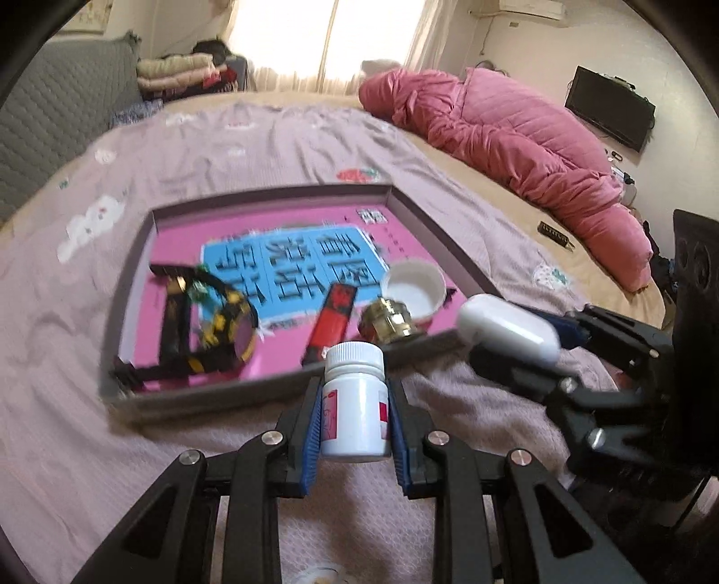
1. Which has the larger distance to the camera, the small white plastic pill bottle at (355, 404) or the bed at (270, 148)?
bed
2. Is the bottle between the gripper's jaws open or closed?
It is closed with its cap on.
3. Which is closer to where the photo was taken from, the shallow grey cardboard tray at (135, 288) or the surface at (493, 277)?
shallow grey cardboard tray at (135, 288)
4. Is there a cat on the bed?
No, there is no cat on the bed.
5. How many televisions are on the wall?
One television.
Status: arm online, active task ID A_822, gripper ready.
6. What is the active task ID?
The active task ID is A_822.
